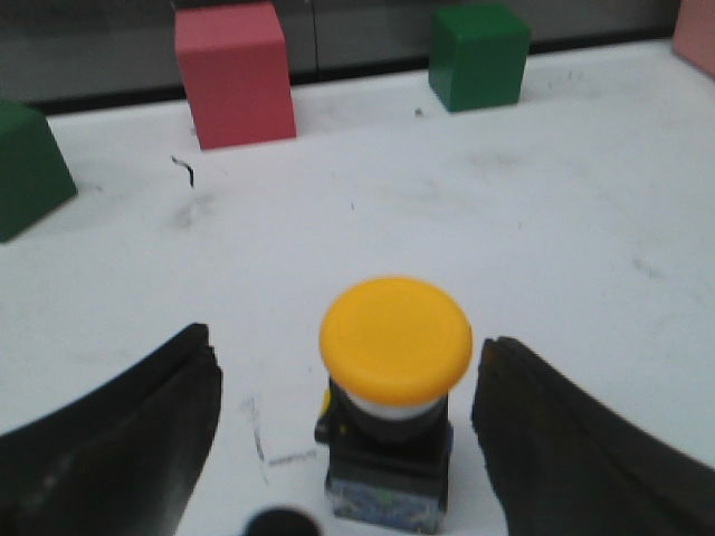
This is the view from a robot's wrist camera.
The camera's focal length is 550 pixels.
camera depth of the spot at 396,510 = 16.7 centimetres
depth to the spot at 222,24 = 32.2 centimetres
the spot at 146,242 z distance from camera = 27.6 centimetres
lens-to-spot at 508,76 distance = 35.7 centimetres
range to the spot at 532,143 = 34.0 centimetres
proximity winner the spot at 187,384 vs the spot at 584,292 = the spot at 187,384
